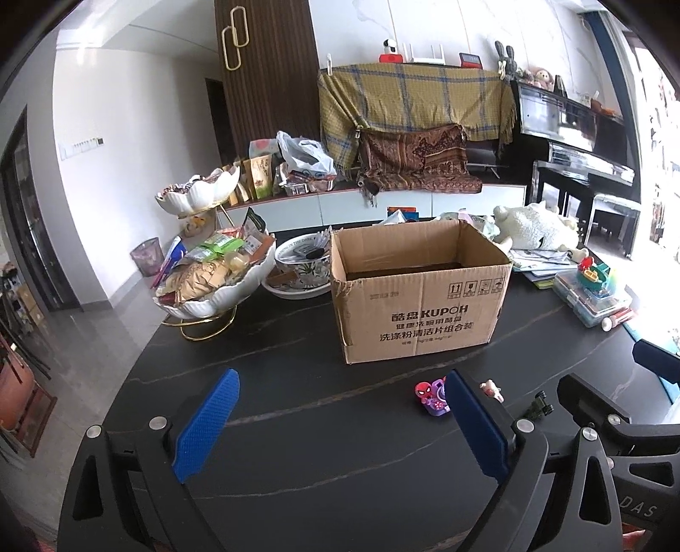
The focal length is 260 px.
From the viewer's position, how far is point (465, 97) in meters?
1.14

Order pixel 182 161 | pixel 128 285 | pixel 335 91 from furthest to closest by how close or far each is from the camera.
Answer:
pixel 182 161 → pixel 128 285 → pixel 335 91

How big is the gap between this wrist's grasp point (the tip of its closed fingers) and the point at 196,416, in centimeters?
7.5

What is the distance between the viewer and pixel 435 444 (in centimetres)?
26.3

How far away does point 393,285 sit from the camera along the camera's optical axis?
0.964 feet

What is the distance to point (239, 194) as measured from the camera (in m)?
1.48

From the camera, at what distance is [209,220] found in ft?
8.58

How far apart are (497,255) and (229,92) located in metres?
1.97

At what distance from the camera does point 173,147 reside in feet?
7.27

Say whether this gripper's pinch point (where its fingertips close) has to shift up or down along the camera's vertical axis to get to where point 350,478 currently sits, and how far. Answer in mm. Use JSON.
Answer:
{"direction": "down", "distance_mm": 174}

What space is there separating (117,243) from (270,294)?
206.7 centimetres

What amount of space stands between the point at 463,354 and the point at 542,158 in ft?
4.92

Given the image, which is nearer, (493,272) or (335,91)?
(493,272)

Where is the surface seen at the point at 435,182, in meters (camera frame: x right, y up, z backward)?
(0.535, 0.635, -1.316)

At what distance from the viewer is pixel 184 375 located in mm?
397

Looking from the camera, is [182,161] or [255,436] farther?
[182,161]

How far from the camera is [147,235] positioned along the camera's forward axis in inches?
78.00

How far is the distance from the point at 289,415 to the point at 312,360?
10.1cm

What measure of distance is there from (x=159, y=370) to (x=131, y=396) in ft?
0.28

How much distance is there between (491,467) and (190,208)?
0.56m

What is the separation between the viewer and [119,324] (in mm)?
1347

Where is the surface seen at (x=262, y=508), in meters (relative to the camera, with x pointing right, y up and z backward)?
(-0.089, -0.246, -0.217)

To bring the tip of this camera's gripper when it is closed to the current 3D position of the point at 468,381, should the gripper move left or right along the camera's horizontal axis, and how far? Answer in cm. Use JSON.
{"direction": "right", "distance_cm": 5.2}

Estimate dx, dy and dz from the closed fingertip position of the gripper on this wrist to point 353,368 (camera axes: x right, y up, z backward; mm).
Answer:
(20, -74, -249)

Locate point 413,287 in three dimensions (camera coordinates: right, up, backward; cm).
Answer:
(8.5, 0.9, -29.6)

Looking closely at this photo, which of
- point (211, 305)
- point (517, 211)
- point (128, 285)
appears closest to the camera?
point (211, 305)

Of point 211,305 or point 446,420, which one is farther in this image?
point 211,305
